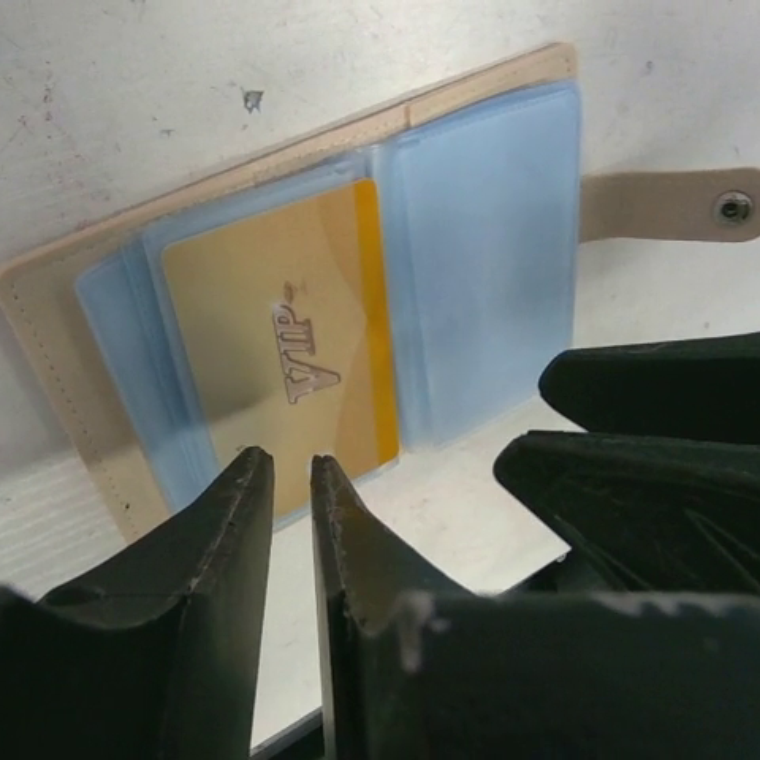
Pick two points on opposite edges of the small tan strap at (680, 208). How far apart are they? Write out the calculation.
True size ≈ 1.9 cm
Endpoints: (680, 173), (680, 239)
Apparent size = 239 − 173 = 66 px
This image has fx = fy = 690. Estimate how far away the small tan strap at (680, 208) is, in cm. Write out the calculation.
Depth = focal length × true size ÷ apparent size = 690 × 1.9 ÷ 66 = 19.9 cm
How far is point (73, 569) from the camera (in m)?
0.177
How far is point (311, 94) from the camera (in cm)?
15.3
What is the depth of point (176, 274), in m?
0.148
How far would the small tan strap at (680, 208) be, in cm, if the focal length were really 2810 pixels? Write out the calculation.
Depth = focal length × true size ÷ apparent size = 2810 × 1.9 ÷ 66 = 80.9 cm
